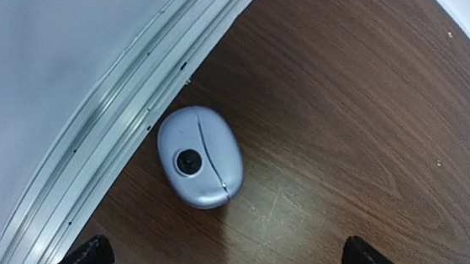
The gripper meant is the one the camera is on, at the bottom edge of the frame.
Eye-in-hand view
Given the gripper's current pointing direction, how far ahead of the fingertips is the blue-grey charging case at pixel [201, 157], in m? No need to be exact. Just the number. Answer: 0.07
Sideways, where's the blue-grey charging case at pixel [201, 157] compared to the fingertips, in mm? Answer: left by 15
